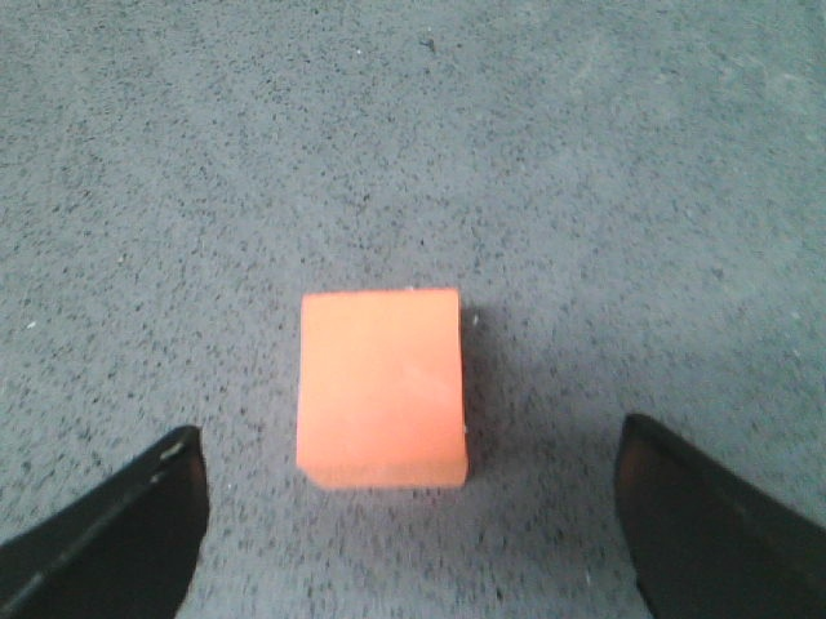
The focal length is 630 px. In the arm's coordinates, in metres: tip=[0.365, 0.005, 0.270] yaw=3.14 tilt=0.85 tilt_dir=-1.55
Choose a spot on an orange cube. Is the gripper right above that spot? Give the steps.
Orange cube: at (380, 399)
Spot straight below the gripper: (439, 558)
Offset right in the image ≈ -0.018 m
Offset up in the image ≈ 0.046 m
Image right, in the arm's axes = (cos(yaw), sin(yaw)) = (cos(3.14), sin(3.14)) = (-1.000, 0.002)
Image up, in the arm's axes = (-sin(yaw), cos(yaw)) = (-0.002, -1.000)
Move = offset right × image right + offset up × image up = -0.018 × (-1.000, 0.002) + 0.046 × (-0.002, -1.000) = (0.018, -0.046) m
Target = tip + move = (0.365, 0.005) + (0.018, -0.046) = (0.383, -0.041) m
Distance to move = √(0.018² + (-0.046)²) = 0.049 m
Lined up (within 0.02 m)? 0.049 ≥ 0.02, so no
